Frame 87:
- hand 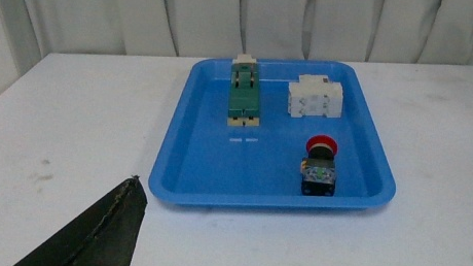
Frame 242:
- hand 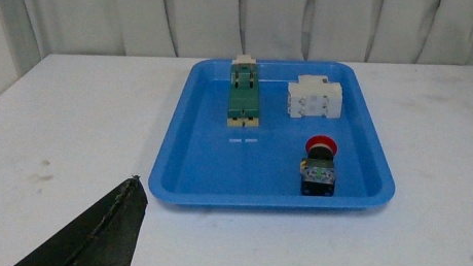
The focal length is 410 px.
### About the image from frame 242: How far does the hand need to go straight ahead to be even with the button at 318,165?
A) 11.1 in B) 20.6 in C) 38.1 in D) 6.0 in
A)

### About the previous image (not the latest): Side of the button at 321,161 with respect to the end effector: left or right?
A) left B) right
B)

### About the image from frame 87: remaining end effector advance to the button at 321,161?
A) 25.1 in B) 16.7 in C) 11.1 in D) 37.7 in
C)

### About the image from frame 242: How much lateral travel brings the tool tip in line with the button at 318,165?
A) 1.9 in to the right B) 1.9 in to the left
A)

